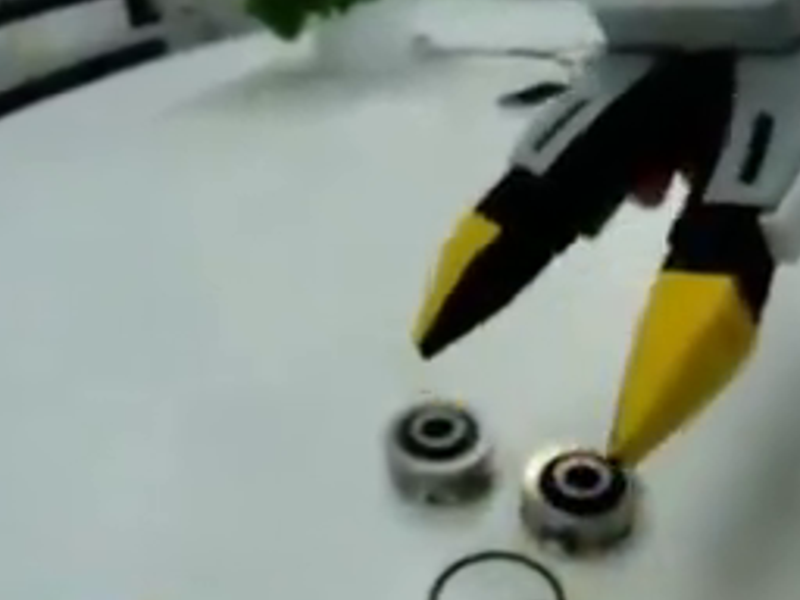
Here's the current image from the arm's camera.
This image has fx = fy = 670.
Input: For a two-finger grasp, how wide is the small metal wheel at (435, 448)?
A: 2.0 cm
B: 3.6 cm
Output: B
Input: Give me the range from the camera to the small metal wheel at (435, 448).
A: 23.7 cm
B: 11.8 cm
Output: A
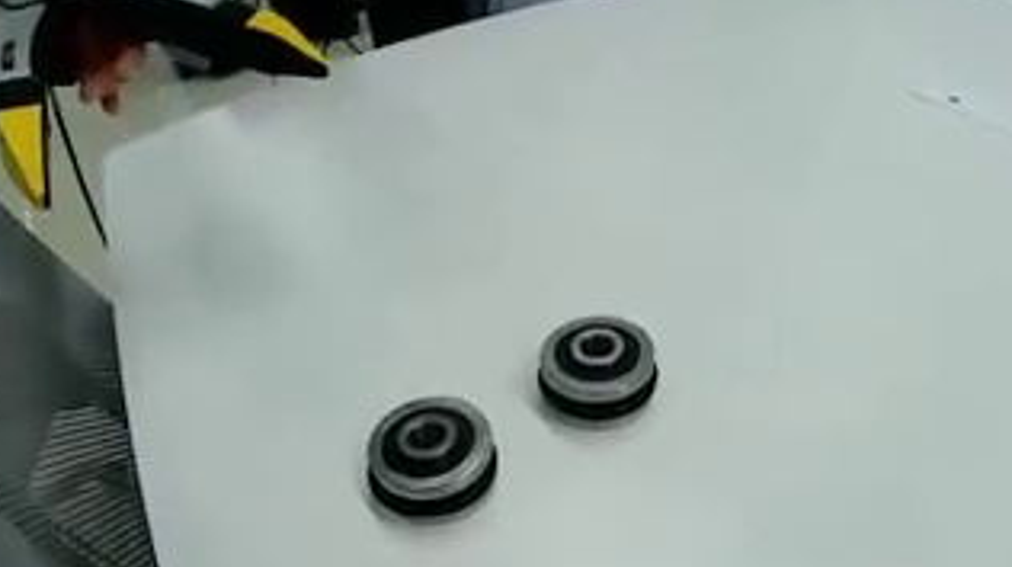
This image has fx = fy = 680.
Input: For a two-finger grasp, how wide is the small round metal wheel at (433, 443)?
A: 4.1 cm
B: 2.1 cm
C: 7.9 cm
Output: A
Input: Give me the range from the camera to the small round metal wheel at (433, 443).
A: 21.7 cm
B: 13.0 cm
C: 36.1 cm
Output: A
